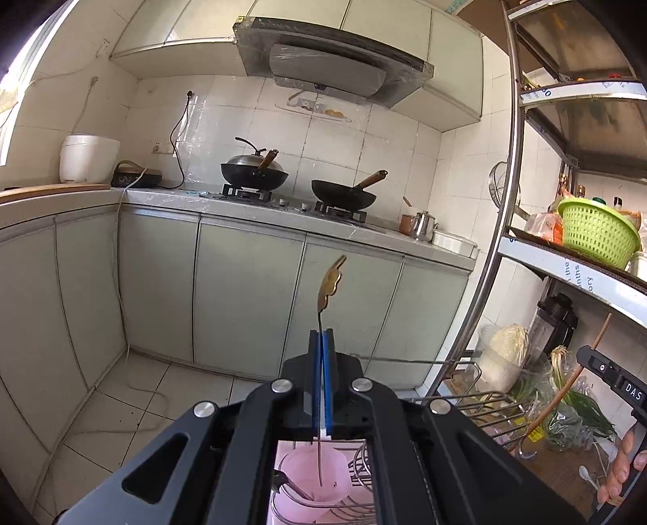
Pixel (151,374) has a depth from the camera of 34 inches.
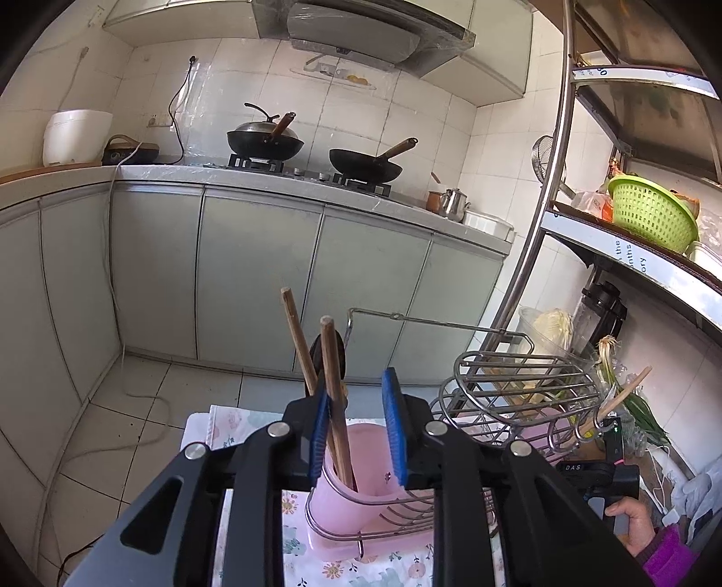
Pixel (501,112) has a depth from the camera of 41 inches.
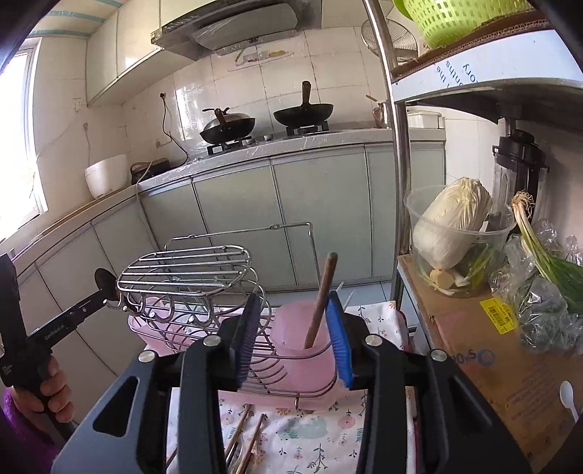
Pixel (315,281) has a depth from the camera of 45 inches.
